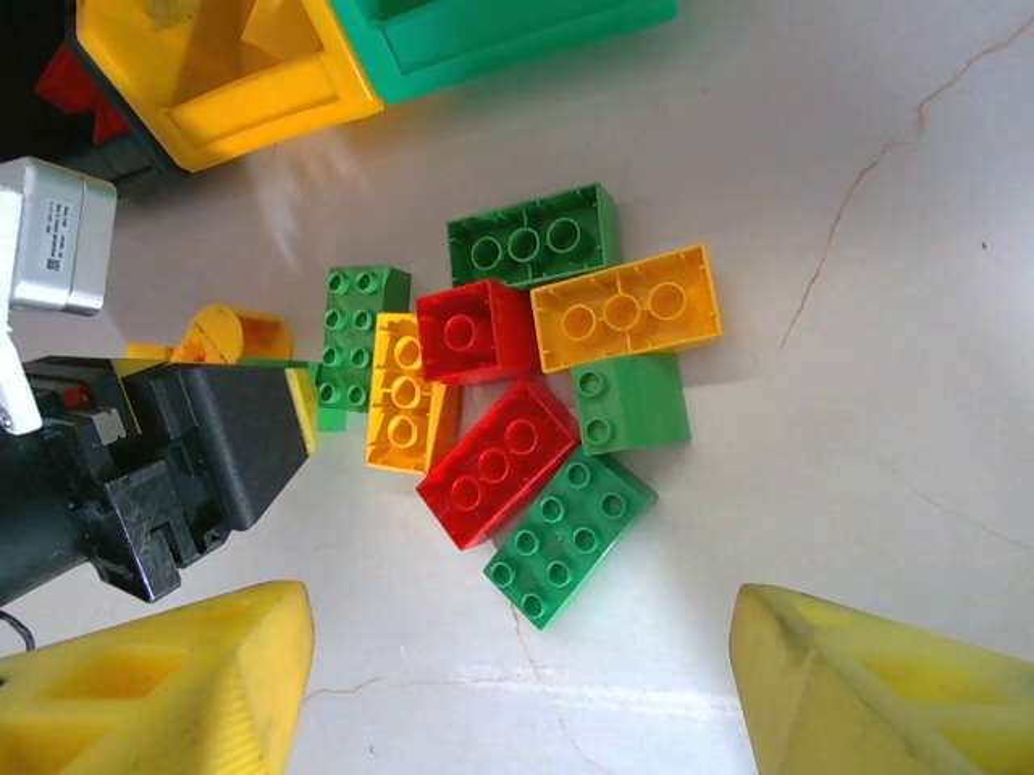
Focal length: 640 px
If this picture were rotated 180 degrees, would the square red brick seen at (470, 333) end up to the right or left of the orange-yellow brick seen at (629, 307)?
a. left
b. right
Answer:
b.
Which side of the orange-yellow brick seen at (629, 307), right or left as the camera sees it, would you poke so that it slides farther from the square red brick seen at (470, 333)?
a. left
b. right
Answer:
a.
